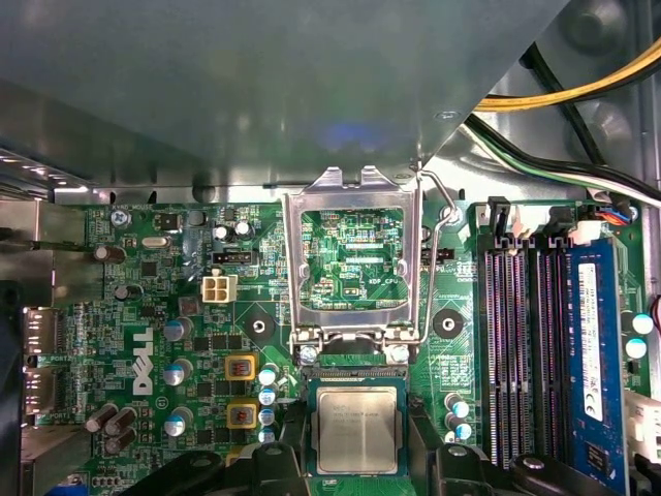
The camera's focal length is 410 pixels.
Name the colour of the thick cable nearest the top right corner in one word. Yellow
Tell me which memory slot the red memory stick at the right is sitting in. The memory stick at the right is blue, not red, and it sits in the rightmost slot.
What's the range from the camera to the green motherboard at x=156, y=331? about 6.4 in
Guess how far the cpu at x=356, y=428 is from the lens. about 5.9 in
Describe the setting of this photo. It shows the inside of an open computer case, with a circuit board mounted in it.
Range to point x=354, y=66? about 3.0 in
